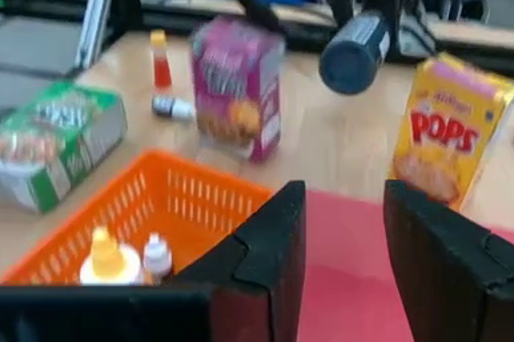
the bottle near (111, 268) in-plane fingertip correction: left by 99 millimeters / down by 77 millimeters
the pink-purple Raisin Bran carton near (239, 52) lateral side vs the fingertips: left
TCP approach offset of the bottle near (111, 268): 66 millimeters
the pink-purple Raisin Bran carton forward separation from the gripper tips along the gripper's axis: 261 millimeters
